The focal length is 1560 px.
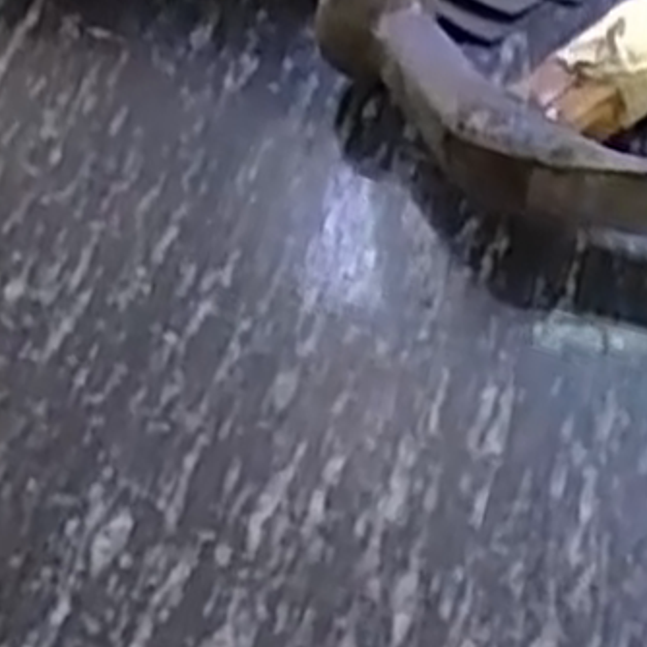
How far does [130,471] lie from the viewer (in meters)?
0.317

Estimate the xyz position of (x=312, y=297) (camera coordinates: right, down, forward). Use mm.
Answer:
(-2, -6, 344)

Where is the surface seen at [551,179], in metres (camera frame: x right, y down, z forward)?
(0.049, -0.031, 0.330)

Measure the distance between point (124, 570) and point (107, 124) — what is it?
0.142 m

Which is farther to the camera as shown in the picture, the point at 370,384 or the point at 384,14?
the point at 384,14

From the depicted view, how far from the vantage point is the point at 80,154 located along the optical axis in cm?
39.7

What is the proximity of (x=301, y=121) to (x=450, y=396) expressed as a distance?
104 mm

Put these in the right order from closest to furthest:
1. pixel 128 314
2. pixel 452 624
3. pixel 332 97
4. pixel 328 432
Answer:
pixel 452 624, pixel 328 432, pixel 128 314, pixel 332 97

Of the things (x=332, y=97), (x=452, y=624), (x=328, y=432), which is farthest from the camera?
(x=332, y=97)

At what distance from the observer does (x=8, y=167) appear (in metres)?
0.399

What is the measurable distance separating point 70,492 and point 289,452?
4.3cm

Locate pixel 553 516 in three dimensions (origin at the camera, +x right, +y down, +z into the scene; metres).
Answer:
(0.043, 0.036, 0.291)

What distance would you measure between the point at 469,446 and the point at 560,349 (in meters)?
0.030

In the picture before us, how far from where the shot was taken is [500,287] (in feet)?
1.107

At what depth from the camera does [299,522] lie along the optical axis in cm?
30.1

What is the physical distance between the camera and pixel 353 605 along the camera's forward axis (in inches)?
11.24

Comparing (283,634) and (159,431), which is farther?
(159,431)

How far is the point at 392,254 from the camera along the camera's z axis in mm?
348

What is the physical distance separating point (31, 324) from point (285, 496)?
82mm

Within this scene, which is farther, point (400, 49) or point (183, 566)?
point (400, 49)

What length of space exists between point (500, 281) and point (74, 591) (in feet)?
0.358

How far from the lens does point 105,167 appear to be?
39.1 centimetres

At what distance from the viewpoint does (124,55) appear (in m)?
0.426
